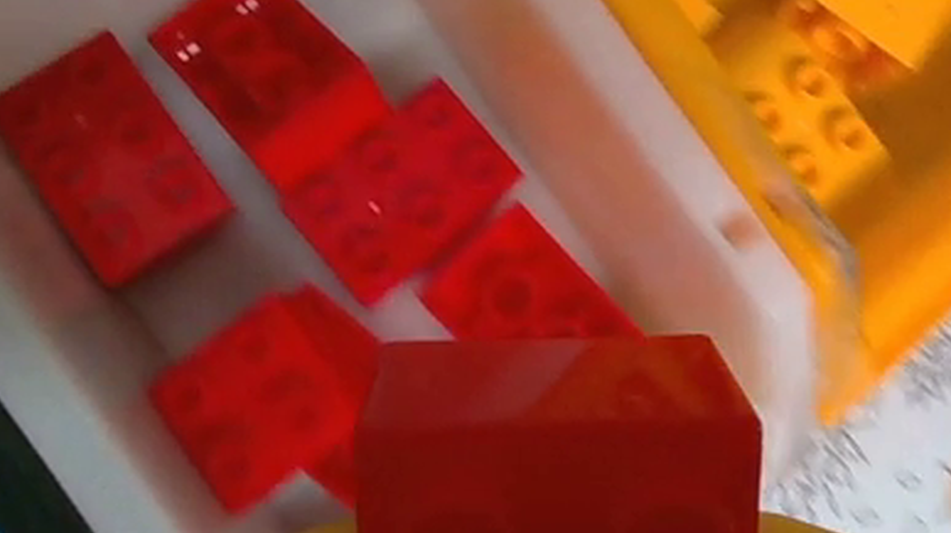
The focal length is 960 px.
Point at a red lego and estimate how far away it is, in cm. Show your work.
Location: (84, 128)
Edges: (44, 70), (172, 251)
Span in the image = √((172 − 44)² + (251 − 70)²) = 222 px
Real span ≈ 4.8 cm
Distance from the camera = focal length × real span ÷ span in the image = 960 × 4.8 ÷ 222 = 20.8 cm
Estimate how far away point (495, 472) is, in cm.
7.2
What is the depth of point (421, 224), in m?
0.22
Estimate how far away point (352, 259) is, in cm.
21.6
